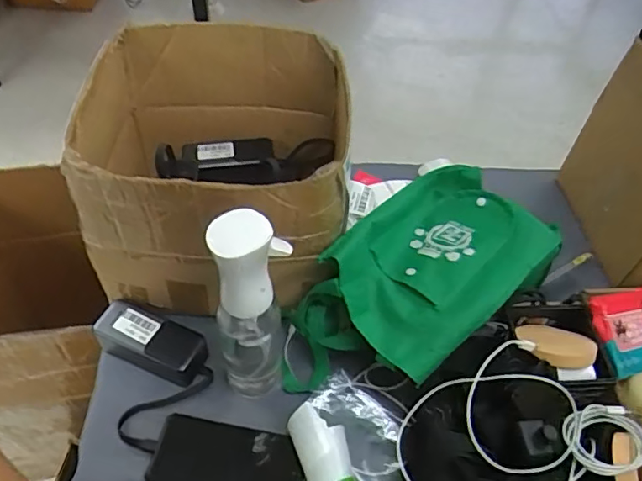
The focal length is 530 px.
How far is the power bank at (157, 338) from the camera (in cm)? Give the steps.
Edges: (99, 317), (204, 366)
Actual size: about 14.1 cm
Size in the image = sqrt((204 - 99)^2 + (366 - 317)^2) = 116 px
Distance from the camera = focal length * actual size / size in the image = 530 * 14.1 / 116 = 64.4 cm
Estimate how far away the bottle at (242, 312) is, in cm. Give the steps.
Edges: (242, 207), (270, 391)
Actual size: about 19.2 cm
Size in the image = sqrt((270 - 242)^2 + (391 - 207)^2) = 186 px
Distance from the camera = focal length * actual size / size in the image = 530 * 19.2 / 186 = 54.7 cm
